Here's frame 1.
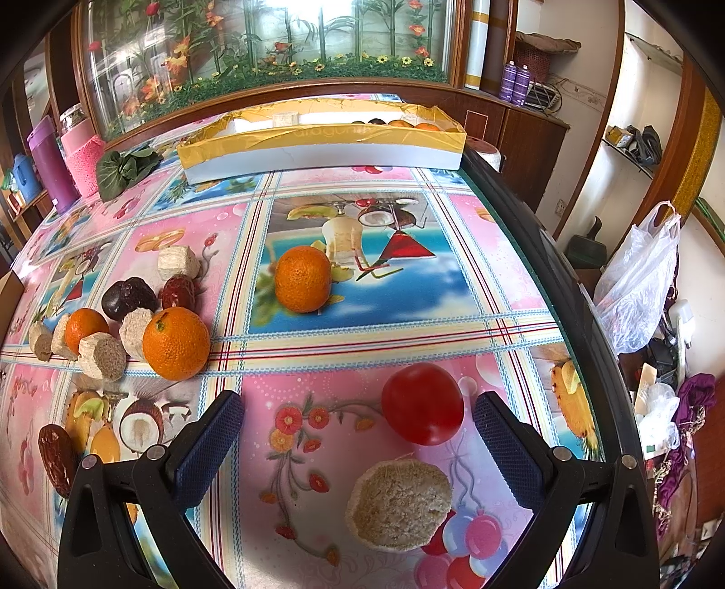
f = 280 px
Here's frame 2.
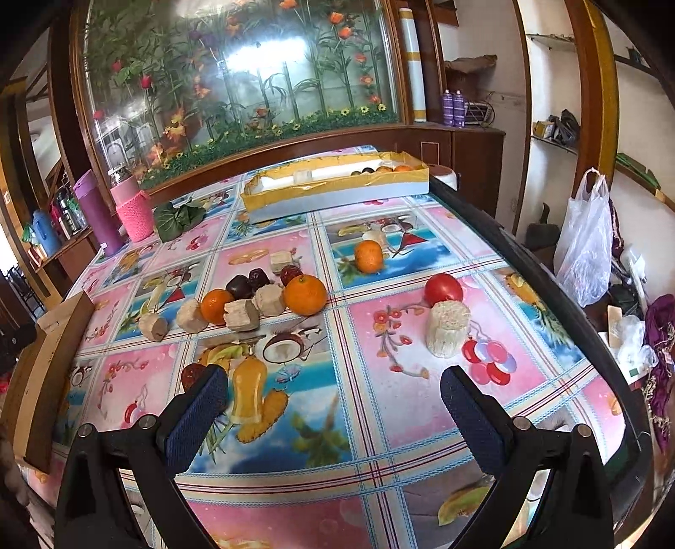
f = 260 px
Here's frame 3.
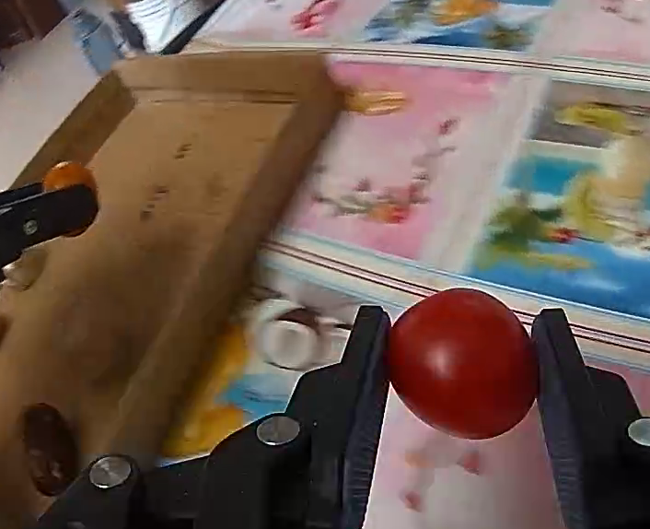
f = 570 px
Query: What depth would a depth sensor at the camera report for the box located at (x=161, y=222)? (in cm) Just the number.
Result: 31.8
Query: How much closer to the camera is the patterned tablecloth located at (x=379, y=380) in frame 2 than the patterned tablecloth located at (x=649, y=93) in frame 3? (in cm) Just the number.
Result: 7.6
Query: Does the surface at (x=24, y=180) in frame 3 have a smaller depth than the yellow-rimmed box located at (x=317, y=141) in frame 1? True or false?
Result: False.
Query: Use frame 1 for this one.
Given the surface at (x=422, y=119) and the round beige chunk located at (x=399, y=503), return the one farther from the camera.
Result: surface at (x=422, y=119)
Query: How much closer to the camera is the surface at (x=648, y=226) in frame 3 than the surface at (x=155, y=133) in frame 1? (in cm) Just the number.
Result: 61.8
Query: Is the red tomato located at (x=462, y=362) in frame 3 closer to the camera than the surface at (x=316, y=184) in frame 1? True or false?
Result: True.
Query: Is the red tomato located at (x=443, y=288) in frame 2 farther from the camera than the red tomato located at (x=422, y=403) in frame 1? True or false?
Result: True.
